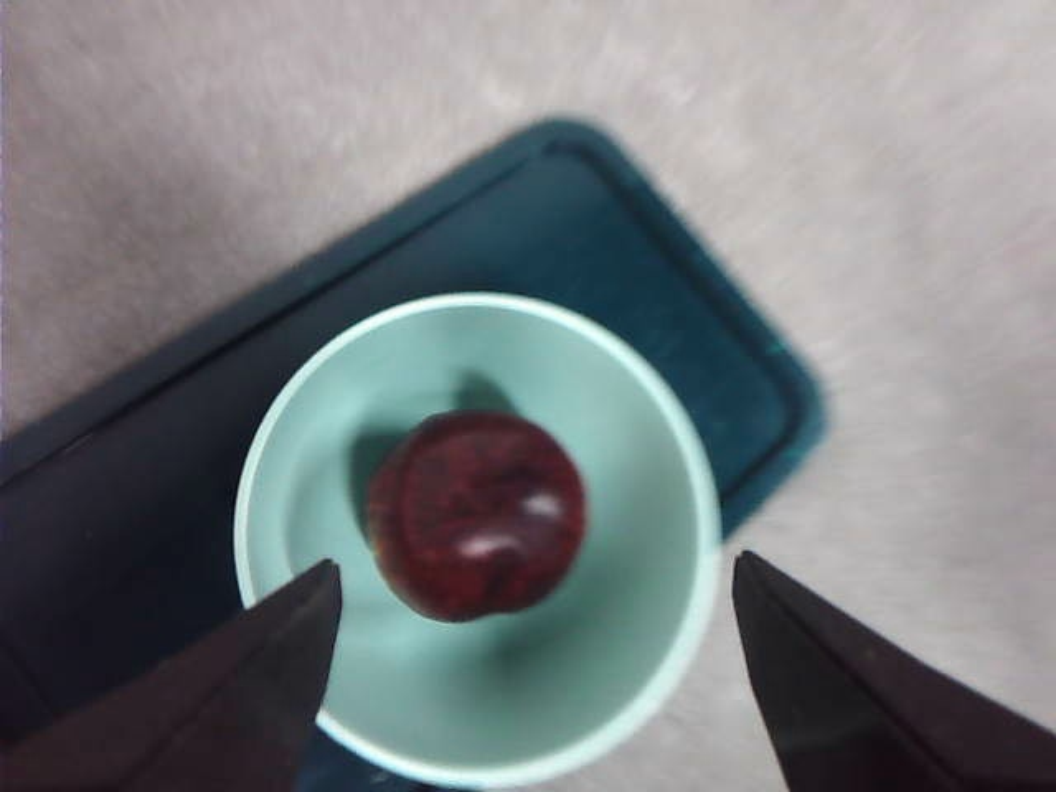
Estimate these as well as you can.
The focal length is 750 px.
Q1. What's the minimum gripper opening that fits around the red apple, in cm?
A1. 5.7 cm

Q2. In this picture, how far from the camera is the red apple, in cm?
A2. 18.5 cm

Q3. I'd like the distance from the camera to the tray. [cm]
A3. 22.5 cm

